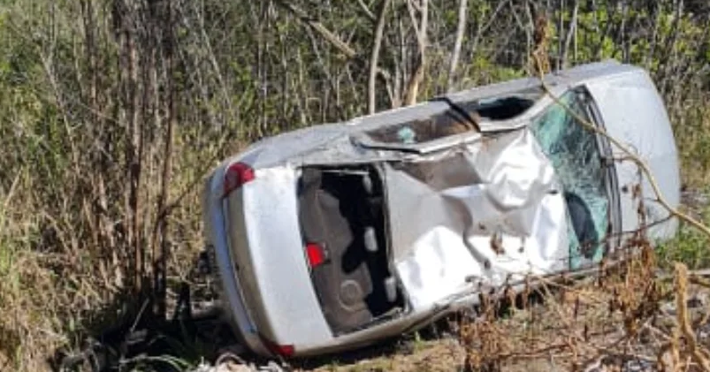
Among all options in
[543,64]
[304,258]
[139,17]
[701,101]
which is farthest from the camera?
[701,101]

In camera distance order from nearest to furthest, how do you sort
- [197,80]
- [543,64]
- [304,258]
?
1. [543,64]
2. [304,258]
3. [197,80]

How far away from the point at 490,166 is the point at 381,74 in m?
2.57

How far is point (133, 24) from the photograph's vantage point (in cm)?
654

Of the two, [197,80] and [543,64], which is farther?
[197,80]

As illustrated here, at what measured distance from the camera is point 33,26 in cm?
741

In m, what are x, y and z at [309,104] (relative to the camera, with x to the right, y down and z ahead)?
(-0.36, -0.65, 9.15)

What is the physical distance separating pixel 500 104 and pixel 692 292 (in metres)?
1.50

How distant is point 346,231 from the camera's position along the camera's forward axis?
19.1 ft

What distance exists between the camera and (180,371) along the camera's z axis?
19.7 ft

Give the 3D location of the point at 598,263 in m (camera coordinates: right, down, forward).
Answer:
(1.27, 0.41, 5.95)

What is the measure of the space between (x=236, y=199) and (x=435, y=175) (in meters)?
1.04

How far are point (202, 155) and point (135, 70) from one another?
1626 mm

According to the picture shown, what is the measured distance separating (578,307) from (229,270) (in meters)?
1.70

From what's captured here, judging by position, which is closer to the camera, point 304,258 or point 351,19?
point 304,258

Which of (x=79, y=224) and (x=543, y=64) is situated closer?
(x=543, y=64)

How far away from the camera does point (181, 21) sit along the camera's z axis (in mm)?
8857

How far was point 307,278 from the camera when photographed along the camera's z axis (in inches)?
221

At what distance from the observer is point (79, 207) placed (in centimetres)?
699

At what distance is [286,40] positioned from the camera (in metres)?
9.12

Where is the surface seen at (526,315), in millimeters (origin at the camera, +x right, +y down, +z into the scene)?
(876, 660, 5824)

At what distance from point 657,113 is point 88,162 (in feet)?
11.1

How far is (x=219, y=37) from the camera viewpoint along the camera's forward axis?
9456 millimetres
